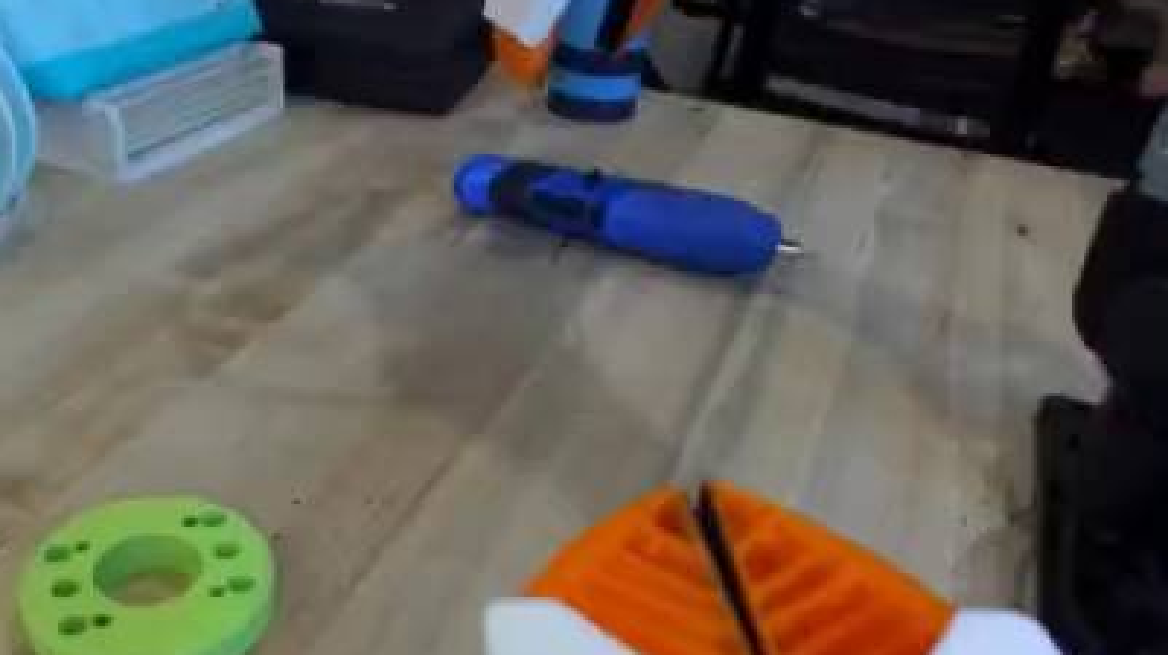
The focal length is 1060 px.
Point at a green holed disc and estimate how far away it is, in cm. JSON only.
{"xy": [147, 577], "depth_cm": 40.9}
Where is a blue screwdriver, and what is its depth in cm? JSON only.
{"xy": [697, 231], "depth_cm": 64.0}
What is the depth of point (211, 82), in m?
0.773
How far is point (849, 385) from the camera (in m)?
0.563
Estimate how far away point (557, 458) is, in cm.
49.6
